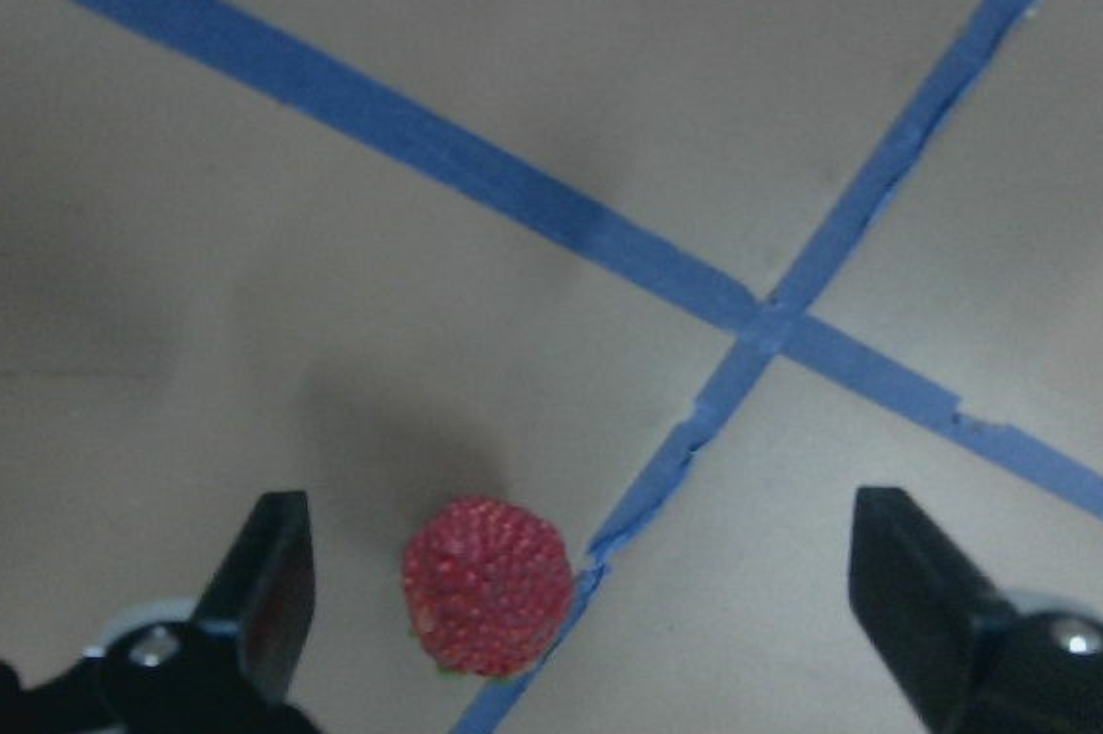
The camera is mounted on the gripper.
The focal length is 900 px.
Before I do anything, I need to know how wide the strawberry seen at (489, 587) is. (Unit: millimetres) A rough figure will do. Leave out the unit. 30
